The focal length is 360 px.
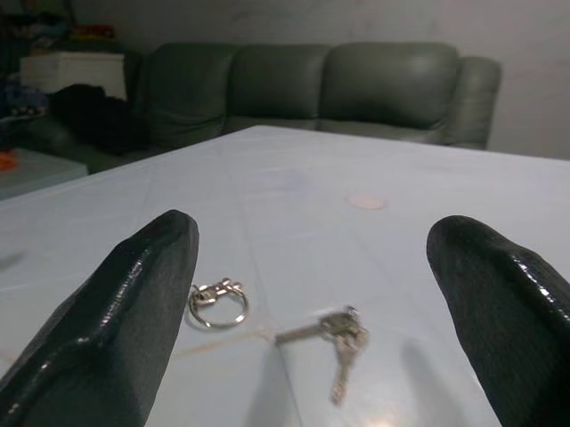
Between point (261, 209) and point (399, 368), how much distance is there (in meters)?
0.253

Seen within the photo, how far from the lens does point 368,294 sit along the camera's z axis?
28.0 centimetres

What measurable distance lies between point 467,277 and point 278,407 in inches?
5.74

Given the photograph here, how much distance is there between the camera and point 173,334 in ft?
0.270

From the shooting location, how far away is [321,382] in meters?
0.204

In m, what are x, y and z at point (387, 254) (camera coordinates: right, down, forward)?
(0.098, 0.045, 0.339)

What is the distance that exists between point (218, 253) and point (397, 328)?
16.7 centimetres

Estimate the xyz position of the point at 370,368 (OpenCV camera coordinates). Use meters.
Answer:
(0.052, 0.096, 0.214)

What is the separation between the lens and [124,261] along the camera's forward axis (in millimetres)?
68

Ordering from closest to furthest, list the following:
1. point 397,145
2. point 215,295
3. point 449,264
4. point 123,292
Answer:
point 123,292
point 449,264
point 215,295
point 397,145

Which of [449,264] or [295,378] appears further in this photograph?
[295,378]

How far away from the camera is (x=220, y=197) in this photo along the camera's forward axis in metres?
0.458

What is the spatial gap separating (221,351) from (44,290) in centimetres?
15.3

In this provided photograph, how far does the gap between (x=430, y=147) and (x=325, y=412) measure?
0.769 meters

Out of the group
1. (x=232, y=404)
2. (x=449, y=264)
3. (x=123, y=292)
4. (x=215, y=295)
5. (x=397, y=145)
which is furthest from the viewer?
(x=397, y=145)

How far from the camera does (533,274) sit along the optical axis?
0.219ft

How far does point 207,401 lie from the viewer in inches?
7.53

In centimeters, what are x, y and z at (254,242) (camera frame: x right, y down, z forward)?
(-2.8, 3.4, 35.2)

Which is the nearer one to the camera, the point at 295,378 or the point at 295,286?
the point at 295,378

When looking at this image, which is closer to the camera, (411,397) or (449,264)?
(449,264)

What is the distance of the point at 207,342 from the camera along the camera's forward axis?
230mm

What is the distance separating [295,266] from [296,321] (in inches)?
2.80

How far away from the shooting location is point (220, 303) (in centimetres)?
26.4
